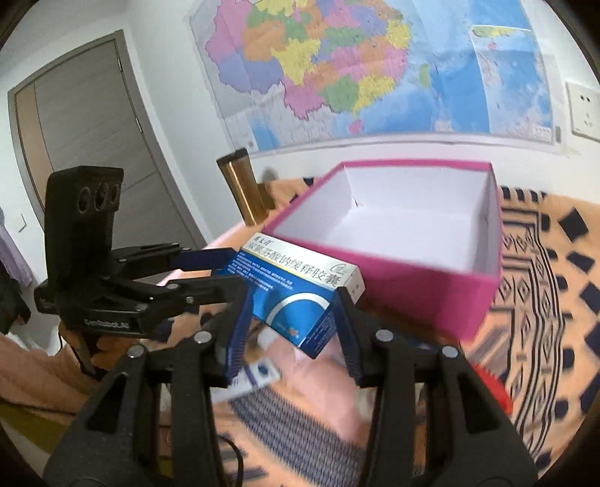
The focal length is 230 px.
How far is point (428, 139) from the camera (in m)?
0.337
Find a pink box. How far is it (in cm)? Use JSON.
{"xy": [419, 227], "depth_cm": 35.1}
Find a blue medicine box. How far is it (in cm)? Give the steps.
Location: (294, 281)
Edges: (262, 321), (314, 251)
Span in the image = √((314 - 262)² + (321 - 251)²) = 87 px
Real span ≈ 5.9 cm
Distance from the camera = focal length · real span / span in the image = 230 · 5.9 / 87 = 15.6 cm
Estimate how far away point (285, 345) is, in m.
0.235
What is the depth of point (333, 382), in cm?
18.9
